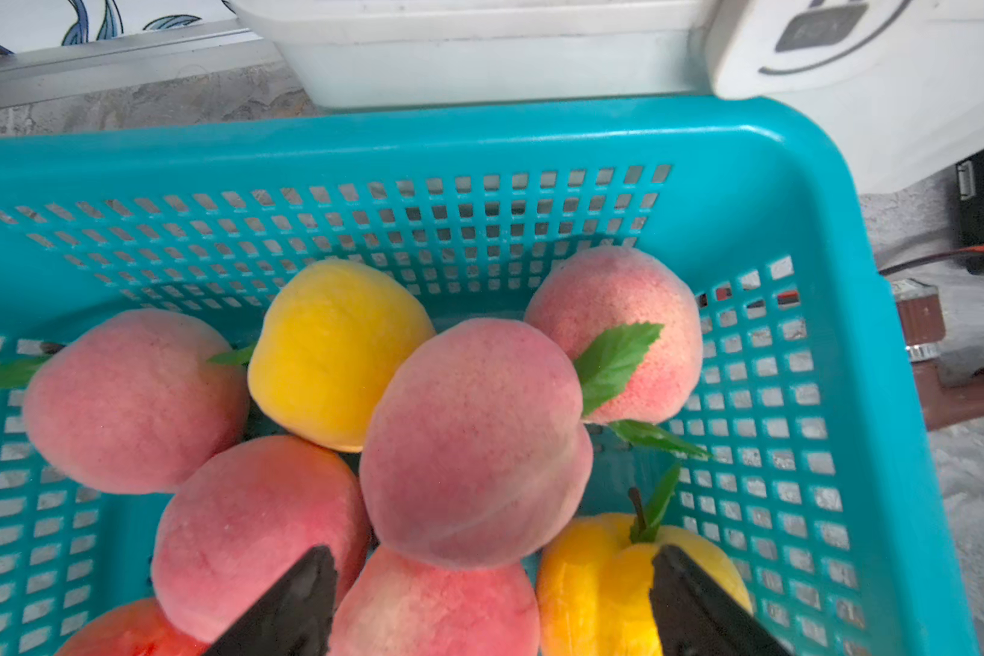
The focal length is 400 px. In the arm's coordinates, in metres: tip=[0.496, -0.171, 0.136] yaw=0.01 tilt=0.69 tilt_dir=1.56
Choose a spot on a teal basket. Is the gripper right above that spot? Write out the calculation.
Teal basket: at (82, 227)
Going straight down, the gripper lands at: (496, 552)
Offset right in the image: about -0.158 m
Offset up in the image: about 0.104 m
Image right, in the arm's axes = (cos(yaw), sin(yaw)) = (cos(0.01), sin(0.01)) = (1.000, 0.010)
Image up, in the arm's axes = (-sin(yaw), cos(yaw)) = (-0.010, 1.000)
Move = offset right * image right + offset up * image up = -0.158 * (1.000, 0.010) + 0.104 * (-0.010, 1.000) = (-0.159, 0.102) m
Goal = tip + move = (0.496, -0.171) + (-0.159, 0.102) = (0.337, -0.069) m
Length of the move = sqrt((-0.159)^2 + 0.102^2) = 0.189 m
Lined up (within 0.02 m)? 0.189 >= 0.02, so no
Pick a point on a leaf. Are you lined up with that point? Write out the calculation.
Leaf: at (612, 357)
Going straight down, the gripper lands at: (496, 552)
Offset right in the image: about 0.038 m
Offset up in the image: about 0.053 m
Image right, in the arm's axes = (cos(yaw), sin(yaw)) = (cos(0.01), sin(0.01)) = (1.000, 0.010)
Image up, in the arm's axes = (-sin(yaw), cos(yaw)) = (-0.010, 1.000)
Move = offset right * image right + offset up * image up = 0.038 * (1.000, 0.010) + 0.053 * (-0.010, 1.000) = (0.037, 0.053) m
Goal = tip + move = (0.496, -0.171) + (0.037, 0.053) = (0.533, -0.118) m
Length of the move = sqrt(0.037^2 + 0.053^2) = 0.065 m
Lined up (within 0.02 m)? 0.065 >= 0.02, so no
